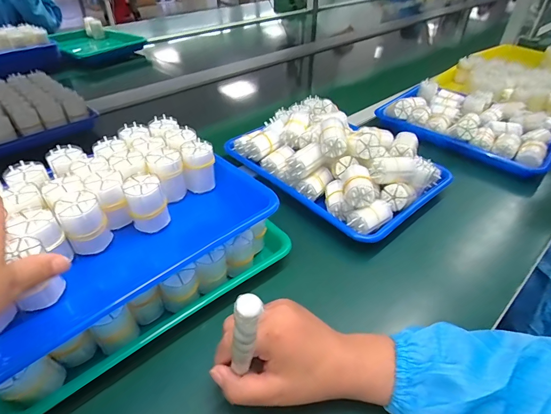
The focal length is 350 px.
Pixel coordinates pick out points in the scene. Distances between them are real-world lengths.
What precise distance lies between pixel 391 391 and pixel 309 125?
0.446 metres

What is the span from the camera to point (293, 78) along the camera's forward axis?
2247mm

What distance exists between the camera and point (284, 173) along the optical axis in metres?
0.552

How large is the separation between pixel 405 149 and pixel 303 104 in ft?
0.792

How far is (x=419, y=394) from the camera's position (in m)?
0.282

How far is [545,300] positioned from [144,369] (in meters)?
0.714

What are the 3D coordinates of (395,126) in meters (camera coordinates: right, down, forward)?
(0.259, -0.174, 0.751)

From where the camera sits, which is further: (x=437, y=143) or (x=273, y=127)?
(x=437, y=143)

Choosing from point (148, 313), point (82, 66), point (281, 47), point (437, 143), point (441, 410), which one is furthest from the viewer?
point (281, 47)

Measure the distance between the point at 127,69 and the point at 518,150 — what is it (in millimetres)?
1190

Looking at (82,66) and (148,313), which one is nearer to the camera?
(148,313)

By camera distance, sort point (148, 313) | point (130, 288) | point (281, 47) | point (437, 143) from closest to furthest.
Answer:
1. point (148, 313)
2. point (130, 288)
3. point (437, 143)
4. point (281, 47)

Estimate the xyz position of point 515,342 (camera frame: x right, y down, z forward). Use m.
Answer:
(0.217, 0.123, 0.316)

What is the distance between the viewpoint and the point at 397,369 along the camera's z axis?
29.7 cm

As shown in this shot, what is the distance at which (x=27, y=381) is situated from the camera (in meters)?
0.290

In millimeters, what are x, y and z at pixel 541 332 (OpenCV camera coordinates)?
(517, 243, 678)

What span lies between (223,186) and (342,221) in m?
0.175

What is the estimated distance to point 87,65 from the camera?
3.716ft

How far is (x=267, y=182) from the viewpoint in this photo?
1.847 ft

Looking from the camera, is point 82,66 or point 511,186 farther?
point 82,66

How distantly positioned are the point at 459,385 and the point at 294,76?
85.76 inches

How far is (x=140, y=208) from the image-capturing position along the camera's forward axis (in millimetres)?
368

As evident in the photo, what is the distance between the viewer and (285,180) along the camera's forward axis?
556mm
